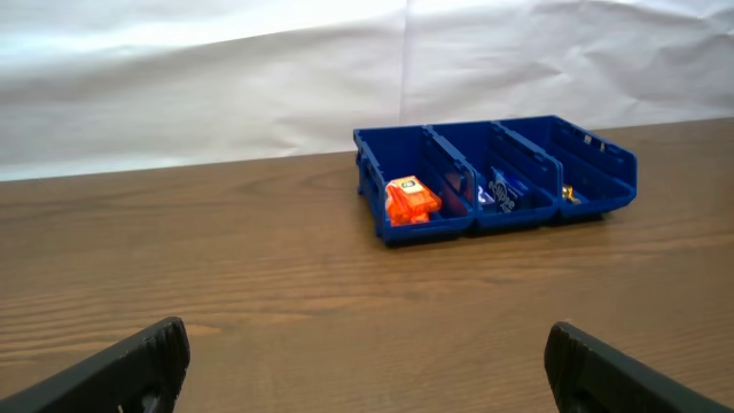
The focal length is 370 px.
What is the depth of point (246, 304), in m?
0.34
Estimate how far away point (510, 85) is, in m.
0.61
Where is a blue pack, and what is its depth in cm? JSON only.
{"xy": [518, 172], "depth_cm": 45.9}
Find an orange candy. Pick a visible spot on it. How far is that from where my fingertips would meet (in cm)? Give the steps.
Where the fingertips would meet: at (359, 345), depth ≈ 9.6 cm
Orange candy: at (411, 202), depth ≈ 40.8 cm
Forward = object depth - fingertip depth = 40.8 - 9.6 = 31.2 cm
Right of the fingertips ≈ 5.7 cm
Down from the fingertips ≈ -4.1 cm
Distance = sqrt(forward^2 + right^2 + down^2) = sqrt(31.2^2 + 5.7^2 + (-4.1)^2) = 32.0 cm
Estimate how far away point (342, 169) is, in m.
0.57
